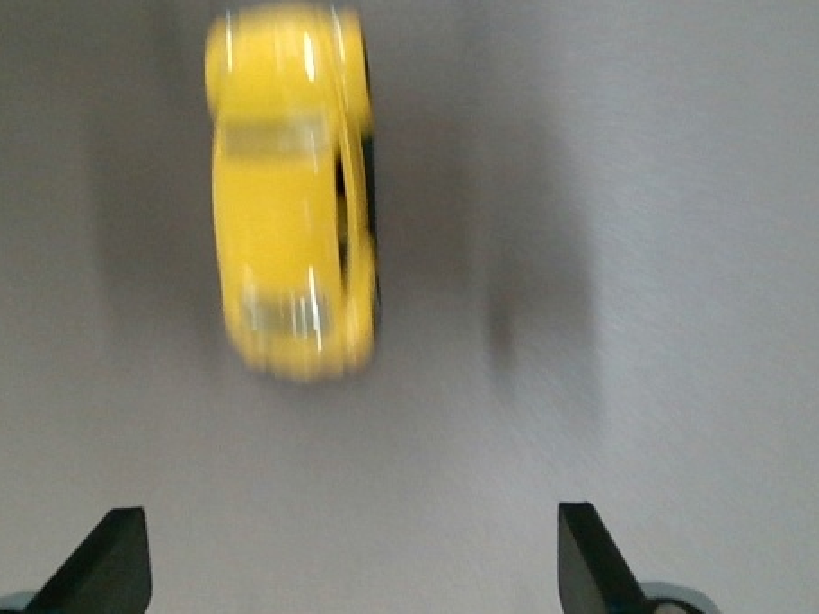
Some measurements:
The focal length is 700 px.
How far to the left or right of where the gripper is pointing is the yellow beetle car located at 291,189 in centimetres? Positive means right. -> -1.6
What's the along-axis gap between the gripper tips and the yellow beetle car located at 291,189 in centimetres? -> 1.6
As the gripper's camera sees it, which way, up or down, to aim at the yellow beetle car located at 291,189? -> up
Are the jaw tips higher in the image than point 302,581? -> yes
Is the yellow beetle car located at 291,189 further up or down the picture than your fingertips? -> up
